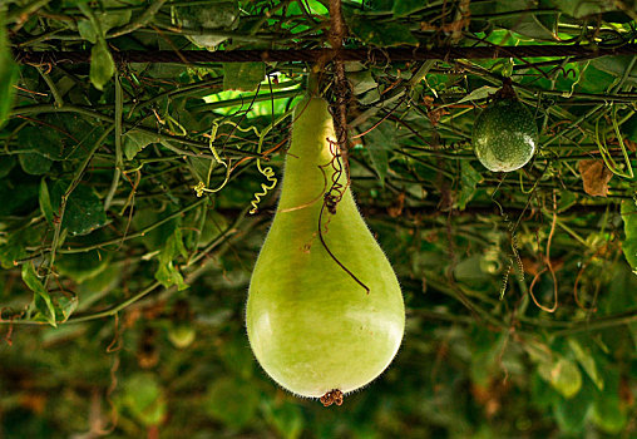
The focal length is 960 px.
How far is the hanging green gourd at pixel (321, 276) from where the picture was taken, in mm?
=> 810
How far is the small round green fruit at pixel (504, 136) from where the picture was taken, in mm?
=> 855
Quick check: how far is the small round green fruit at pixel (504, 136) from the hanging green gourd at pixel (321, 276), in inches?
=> 8.2
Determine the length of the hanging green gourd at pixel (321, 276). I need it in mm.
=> 260
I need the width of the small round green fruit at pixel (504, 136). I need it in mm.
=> 58
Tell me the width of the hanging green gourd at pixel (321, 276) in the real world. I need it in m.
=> 0.122
